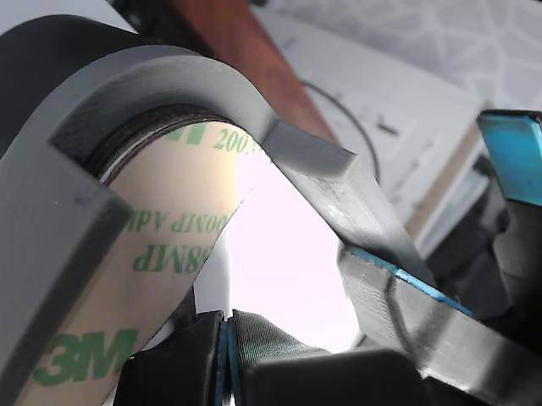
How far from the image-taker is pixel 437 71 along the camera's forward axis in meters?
1.988

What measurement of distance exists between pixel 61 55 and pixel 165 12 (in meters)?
0.379

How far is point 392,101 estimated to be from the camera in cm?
174.9

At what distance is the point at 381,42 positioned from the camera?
201.1 centimetres

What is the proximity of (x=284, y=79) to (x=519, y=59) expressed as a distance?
1707mm

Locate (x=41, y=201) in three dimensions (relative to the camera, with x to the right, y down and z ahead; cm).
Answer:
(-3.4, -0.2, 7.7)

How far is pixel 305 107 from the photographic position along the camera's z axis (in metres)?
0.683

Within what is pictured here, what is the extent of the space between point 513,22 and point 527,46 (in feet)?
0.380

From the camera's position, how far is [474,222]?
201.0 centimetres

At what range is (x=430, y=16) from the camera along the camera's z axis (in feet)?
6.667

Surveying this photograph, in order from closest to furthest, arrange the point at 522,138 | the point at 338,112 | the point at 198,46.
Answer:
the point at 522,138 → the point at 198,46 → the point at 338,112

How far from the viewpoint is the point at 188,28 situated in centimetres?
48.9

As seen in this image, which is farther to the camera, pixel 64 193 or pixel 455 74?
pixel 455 74

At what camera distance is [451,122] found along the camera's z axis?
1715mm

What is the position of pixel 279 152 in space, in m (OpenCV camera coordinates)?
(0.000, -0.013, 0.119)

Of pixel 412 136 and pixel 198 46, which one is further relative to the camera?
pixel 412 136

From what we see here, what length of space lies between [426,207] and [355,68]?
1.773 ft
